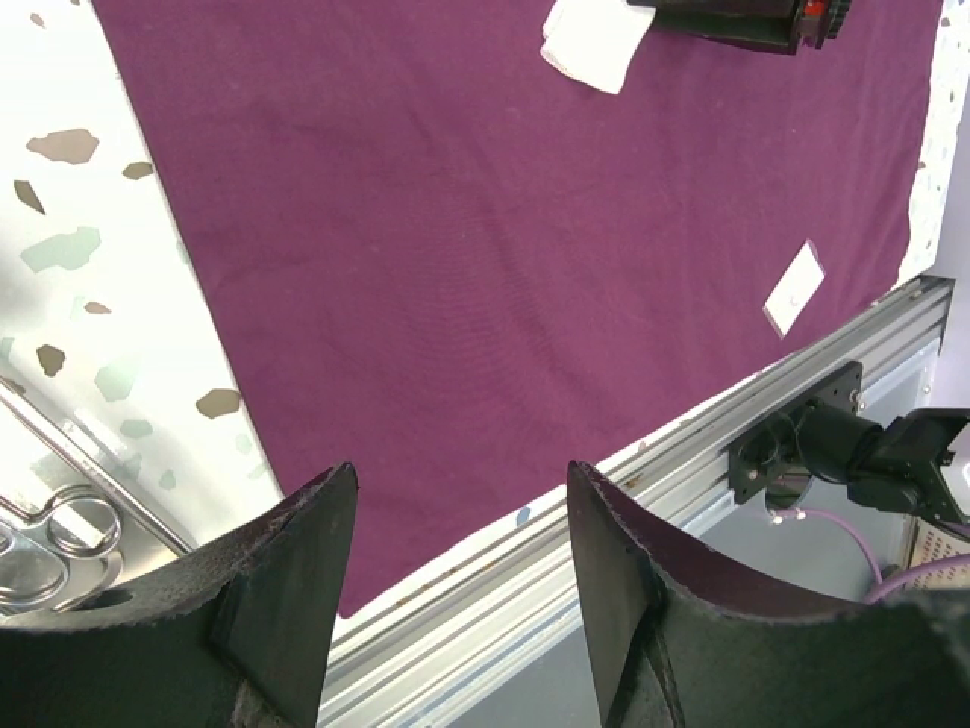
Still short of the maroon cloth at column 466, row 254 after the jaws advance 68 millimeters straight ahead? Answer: yep
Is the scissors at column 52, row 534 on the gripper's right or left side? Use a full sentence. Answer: Compared with the jaws, the scissors at column 52, row 534 is off to the left.
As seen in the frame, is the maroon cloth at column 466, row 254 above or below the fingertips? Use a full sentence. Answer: In the frame, the maroon cloth at column 466, row 254 is above the fingertips.
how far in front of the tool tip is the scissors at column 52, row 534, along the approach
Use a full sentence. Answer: The remaining forward travel before the fingers are even with the scissors at column 52, row 534 is 3 centimeters.
